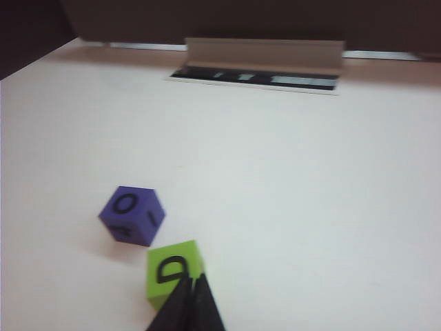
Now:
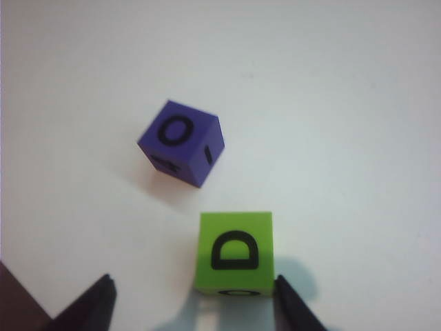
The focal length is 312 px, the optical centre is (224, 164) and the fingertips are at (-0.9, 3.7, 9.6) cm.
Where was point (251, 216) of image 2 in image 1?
[182, 245]
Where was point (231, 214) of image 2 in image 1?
[168, 247]
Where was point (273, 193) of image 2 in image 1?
[203, 238]
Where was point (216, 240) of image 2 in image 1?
[158, 265]
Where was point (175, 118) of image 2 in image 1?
[124, 196]
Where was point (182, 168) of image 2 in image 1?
[133, 229]
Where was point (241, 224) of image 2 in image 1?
[175, 251]
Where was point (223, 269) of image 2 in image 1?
[165, 281]
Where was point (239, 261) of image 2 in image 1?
[175, 274]
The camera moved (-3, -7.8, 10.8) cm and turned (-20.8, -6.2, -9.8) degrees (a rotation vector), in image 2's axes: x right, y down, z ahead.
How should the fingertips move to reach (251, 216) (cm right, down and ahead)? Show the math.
Match in image 1: (182, 245)
Lens distortion: small
With the camera's turn undone = (182, 245) rotated by (20.8, 6.2, 9.8) degrees = (214, 125)
Shift in y = 125 − 216 = -91 px
Pixels from centre = 125 − 164 = -39 px
Depth = (focal length × move down − pixels from centre × move ahead) / shift = (312 × (-7.8) − (-39) × 10.8) / (-91) = (-2433.6 − (-421.2)) / (-91) = -2012.4 / (-91) = 22.1 cm
Right of the camera = (x − centre x) × depth / focal length = (251 − 224) × 22.1 / 312 = 1.9 cm
Down from the camera = (y − centre y) × depth / focal length = (216 − 164) × 22.1 / 312 = 3.7 cm
From the fingertips = (right, down, depth) − fingertips = (1.9, 3.7, 22.1) − (-0.9, 3.7, 9.6) = (2.8, 0.0, 12.5) cm
Between the fingers? no
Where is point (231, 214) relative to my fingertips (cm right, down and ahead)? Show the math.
Match in image 1: (168, 247)
Lens distortion: small
With the camera's turn undone = (168, 247) rotated by (20.8, 6.2, 9.8) degrees = (200, 124)
Shift in y = 124 − 214 = -90 px
Pixels from centre = 124 − 164 = -40 px
Depth = (focal length × move down − pixels from centre × move ahead) / shift = (312 × (-7.8) − (-40) × 10.8) / (-90) = (-2433.6 − (-432)) / (-90) = -2001.6 / (-90) = 22.2 cm
Right of the camera = (x − centre x) × depth / focal length = (231 − 224) × 22.2 / 312 = 0.5 cm
Down from the camera = (y − centre y) × depth / focal length = (214 − 164) × 22.2 / 312 = 3.6 cm
From the fingertips = (right, down, depth) − fingertips = (0.5, 3.6, 22.2) − (-0.9, 3.7, 9.6) = (1.4, -0.1, 12.6) cm
Between the fingers? no
